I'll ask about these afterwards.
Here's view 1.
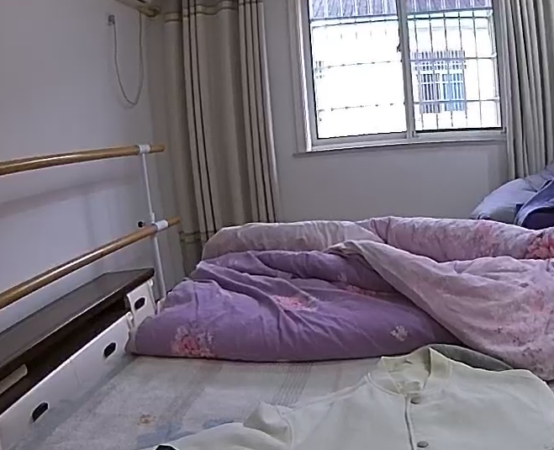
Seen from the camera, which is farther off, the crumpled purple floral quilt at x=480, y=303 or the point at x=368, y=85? The point at x=368, y=85
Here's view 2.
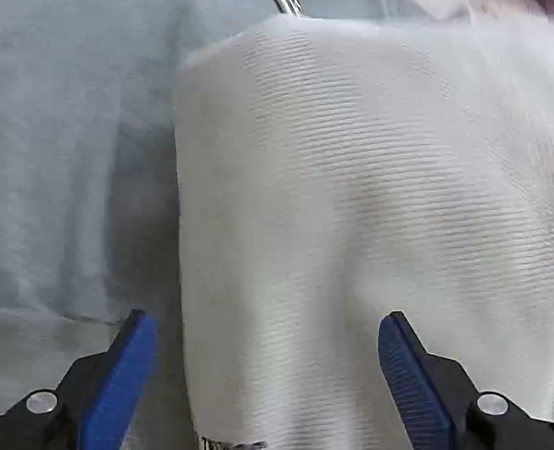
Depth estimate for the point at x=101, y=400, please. Roughly 0.07 m
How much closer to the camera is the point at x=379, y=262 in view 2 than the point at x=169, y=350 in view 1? 1.04 m
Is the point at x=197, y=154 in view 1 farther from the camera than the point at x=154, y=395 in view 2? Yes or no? Yes
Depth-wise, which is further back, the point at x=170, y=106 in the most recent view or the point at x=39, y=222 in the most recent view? The point at x=170, y=106 in the most recent view
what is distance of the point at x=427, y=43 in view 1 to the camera Roughly 3.21 m
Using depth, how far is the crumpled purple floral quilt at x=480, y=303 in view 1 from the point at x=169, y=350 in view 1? Roughly 0.71 m
